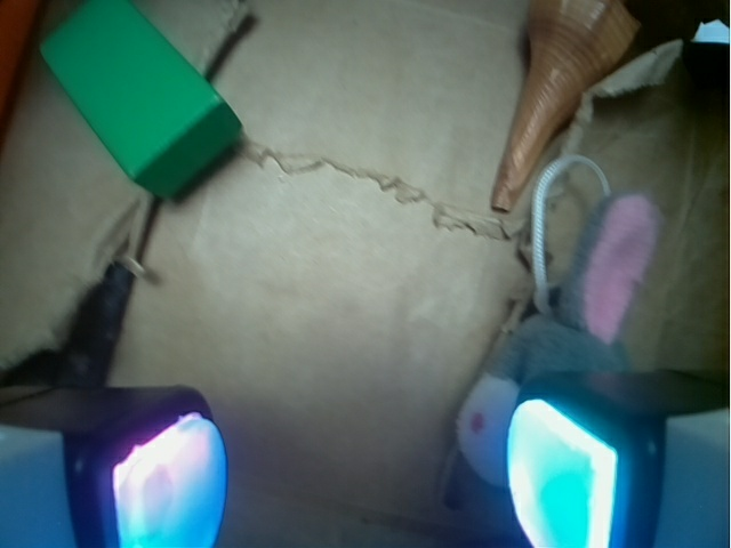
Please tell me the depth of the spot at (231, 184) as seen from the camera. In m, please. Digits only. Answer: 0.110
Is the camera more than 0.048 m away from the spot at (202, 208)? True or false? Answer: True.
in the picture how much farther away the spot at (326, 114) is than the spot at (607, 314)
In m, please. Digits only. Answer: 0.042
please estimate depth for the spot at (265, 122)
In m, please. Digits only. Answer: 0.111
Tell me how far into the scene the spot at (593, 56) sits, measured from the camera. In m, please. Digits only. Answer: 0.094
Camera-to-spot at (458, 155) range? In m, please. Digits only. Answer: 0.112
